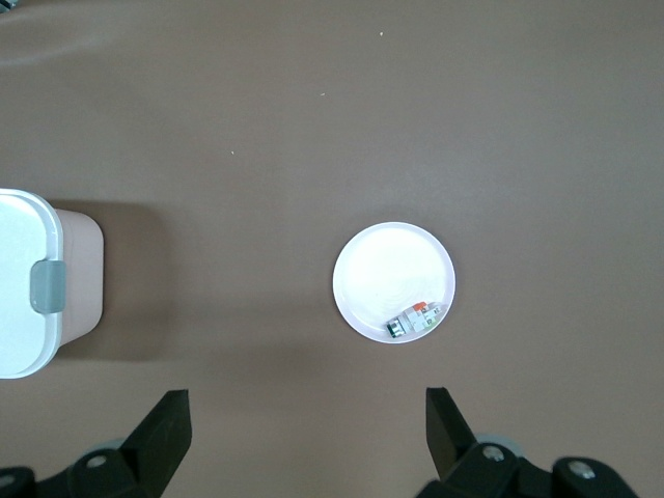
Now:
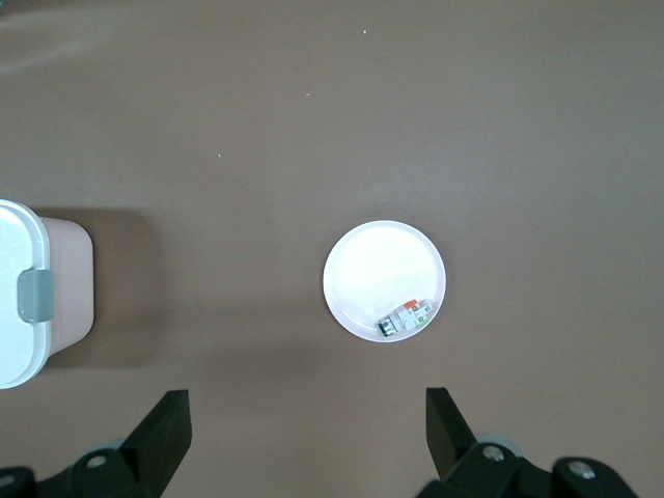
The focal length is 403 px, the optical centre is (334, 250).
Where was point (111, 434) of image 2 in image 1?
[115, 430]
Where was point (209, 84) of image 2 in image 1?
[224, 81]
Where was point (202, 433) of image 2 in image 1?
[207, 429]
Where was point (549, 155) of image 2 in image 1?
[561, 161]
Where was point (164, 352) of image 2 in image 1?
[171, 347]
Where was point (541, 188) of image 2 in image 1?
[552, 194]
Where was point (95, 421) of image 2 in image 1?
[101, 414]
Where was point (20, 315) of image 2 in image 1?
[32, 306]
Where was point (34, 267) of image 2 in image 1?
[48, 258]
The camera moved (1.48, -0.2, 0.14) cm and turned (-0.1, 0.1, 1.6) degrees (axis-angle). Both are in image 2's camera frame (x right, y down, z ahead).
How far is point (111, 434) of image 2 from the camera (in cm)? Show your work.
Same point in image 1: (115, 430)
Lens distortion: small
With the camera's turn undone = (115, 430) rotated by (0.1, -0.1, -1.6) degrees = (119, 435)
Disparity in x = 119 − 111 = 8 px, too small to triangulate
Depth by eye ≈ 64.9 cm
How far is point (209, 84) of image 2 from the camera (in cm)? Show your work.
Same point in image 1: (224, 81)
Lens distortion: small
With the camera's turn undone = (224, 81) rotated by (0.1, -0.1, -1.6) degrees = (218, 83)
Disparity in x = 218 − 209 = 9 px, too small to triangulate
Depth by eye ≈ 62.5 cm
